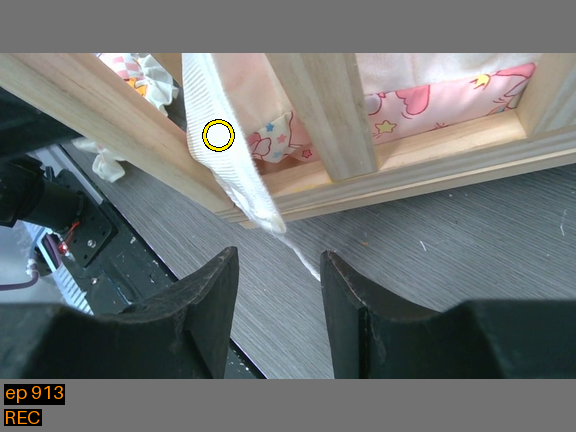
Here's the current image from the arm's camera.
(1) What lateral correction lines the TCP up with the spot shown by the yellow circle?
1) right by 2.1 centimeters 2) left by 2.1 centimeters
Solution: 2) left by 2.1 centimeters
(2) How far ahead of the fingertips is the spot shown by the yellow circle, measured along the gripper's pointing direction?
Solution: 1.1 centimeters.
